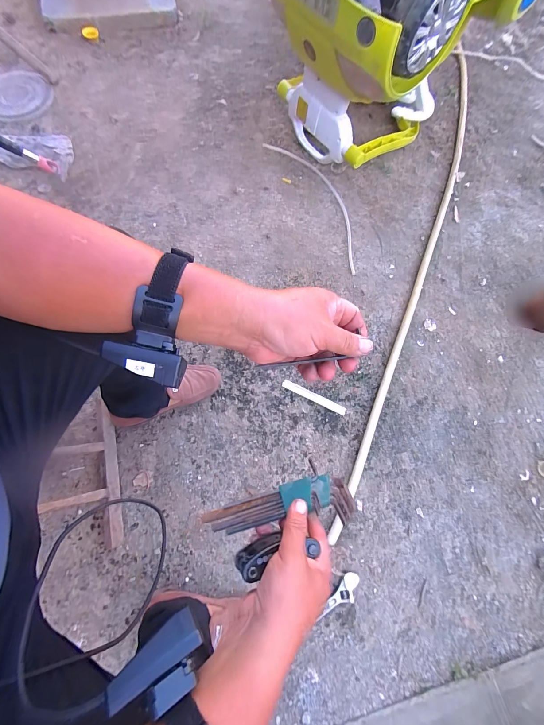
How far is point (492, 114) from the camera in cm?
96.7

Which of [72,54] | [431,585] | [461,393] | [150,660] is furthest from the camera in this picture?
[72,54]

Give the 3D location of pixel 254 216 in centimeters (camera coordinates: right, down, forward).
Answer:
(-5.5, -46.2, 92.8)

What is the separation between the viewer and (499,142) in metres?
0.953

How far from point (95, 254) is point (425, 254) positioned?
0.900 m

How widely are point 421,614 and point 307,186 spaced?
116.3 centimetres

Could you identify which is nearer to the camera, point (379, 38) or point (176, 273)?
point (176, 273)

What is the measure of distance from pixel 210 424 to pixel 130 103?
49.49 inches

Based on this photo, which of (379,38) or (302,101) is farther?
(302,101)

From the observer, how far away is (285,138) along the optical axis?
1000mm

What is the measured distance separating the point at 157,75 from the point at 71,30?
0.542 metres

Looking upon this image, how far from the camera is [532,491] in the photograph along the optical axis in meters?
0.709

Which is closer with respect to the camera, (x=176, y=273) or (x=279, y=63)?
(x=176, y=273)

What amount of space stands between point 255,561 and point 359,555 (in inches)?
18.79

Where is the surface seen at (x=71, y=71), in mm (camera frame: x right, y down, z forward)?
(-820, -1187, 1183)

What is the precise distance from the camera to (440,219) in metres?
0.895

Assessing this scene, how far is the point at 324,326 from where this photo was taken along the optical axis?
0.874 feet

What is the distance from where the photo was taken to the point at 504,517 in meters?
0.694

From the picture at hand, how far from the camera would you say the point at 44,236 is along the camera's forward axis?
0.223 m

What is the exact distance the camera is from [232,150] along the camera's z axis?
1.022 m

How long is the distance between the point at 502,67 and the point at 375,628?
1.691 meters

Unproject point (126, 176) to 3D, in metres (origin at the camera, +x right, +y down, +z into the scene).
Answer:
(-0.500, -0.639, 1.002)

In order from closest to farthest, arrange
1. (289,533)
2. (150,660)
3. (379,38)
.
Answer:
(150,660) → (289,533) → (379,38)
